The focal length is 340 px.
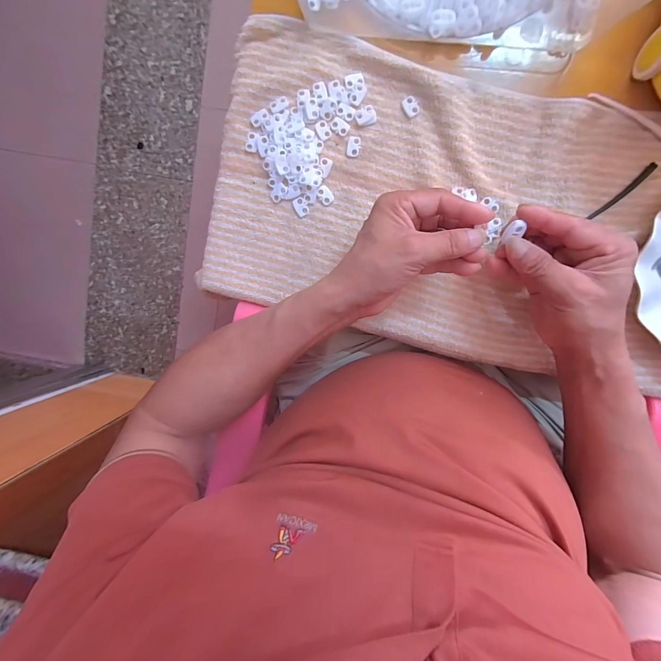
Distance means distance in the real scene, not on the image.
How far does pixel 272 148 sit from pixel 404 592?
1.225 feet

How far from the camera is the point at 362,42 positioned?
1.050 feet

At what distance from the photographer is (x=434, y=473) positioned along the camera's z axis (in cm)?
25.8

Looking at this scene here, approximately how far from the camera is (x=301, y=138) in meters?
0.331

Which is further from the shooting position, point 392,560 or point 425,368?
point 425,368

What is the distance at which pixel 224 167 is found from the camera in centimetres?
34.3

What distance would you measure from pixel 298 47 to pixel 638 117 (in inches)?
12.79

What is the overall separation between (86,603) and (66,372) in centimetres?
87.2

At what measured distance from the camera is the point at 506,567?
0.745 feet

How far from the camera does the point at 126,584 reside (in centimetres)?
19.8

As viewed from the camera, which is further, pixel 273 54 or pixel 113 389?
pixel 113 389

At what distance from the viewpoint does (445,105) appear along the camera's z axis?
0.317 m

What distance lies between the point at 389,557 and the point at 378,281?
189 mm

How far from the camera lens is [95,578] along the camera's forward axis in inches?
7.85

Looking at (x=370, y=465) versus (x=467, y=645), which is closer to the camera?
(x=467, y=645)

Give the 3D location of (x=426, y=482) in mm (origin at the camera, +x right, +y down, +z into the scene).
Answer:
(72, 114, 254)

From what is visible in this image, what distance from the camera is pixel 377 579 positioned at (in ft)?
0.683

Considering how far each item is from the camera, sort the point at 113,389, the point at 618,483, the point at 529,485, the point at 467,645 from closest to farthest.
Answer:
the point at 467,645 < the point at 529,485 < the point at 618,483 < the point at 113,389

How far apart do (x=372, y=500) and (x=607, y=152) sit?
0.377 metres

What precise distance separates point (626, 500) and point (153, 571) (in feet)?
1.244

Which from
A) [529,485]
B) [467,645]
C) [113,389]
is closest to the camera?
[467,645]

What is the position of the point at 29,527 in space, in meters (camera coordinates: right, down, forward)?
(-0.407, 0.266, 0.458)

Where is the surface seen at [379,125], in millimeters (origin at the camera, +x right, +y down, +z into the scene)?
(48, -200, 330)
